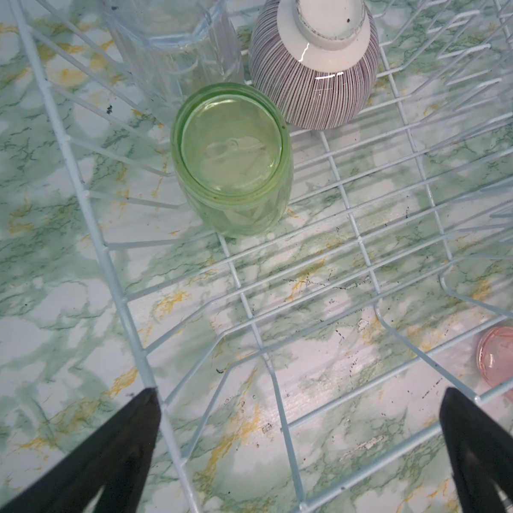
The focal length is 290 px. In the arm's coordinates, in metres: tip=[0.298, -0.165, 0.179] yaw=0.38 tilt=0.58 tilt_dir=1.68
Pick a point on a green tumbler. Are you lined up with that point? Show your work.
Green tumbler: pixel (232, 159)
Where the gripper would land: (263, 317)
Gap right in the picture ≈ -0.024 m
Gap up in the picture ≈ 0.094 m
Picture right, in the arm's axes = (cos(yaw), sin(yaw)) = (cos(0.38), sin(0.38)) = (0.929, 0.371)
Picture up, in the arm's axes = (-sin(yaw), cos(yaw)) = (-0.371, 0.929)
Move = gap right × picture right + gap up × picture up = -0.024 × (0.929, 0.371) + 0.094 × (-0.371, 0.929) = (-0.057, 0.078) m
Goal = tip + move = (0.298, -0.165) + (-0.057, 0.078) = (0.241, -0.087) m
Distance to move = √((-0.057)² + 0.078²) = 0.097 m
Lined up (within 0.02 m)? 0.097 ≥ 0.02, so no
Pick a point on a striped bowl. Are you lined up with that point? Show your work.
Striped bowl: pixel (313, 67)
Where the gripper would land: (263, 317)
Gap right in the picture ≈ 0.029 m
Gap up in the picture ≈ 0.173 m
Picture right, in the arm's axes = (cos(yaw), sin(yaw)) = (cos(0.38), sin(0.38)) = (0.929, 0.371)
Picture up, in the arm's axes = (-sin(yaw), cos(yaw)) = (-0.371, 0.929)
Move = gap right × picture right + gap up × picture up = 0.029 × (0.929, 0.371) + 0.173 × (-0.371, 0.929) = (-0.037, 0.171) m
Goal = tip + move = (0.298, -0.165) + (-0.037, 0.171) = (0.261, 0.006) m
Distance to move = √((-0.037)² + 0.171²) = 0.175 m
Lined up (within 0.02 m)? 0.175 ≥ 0.02, so no
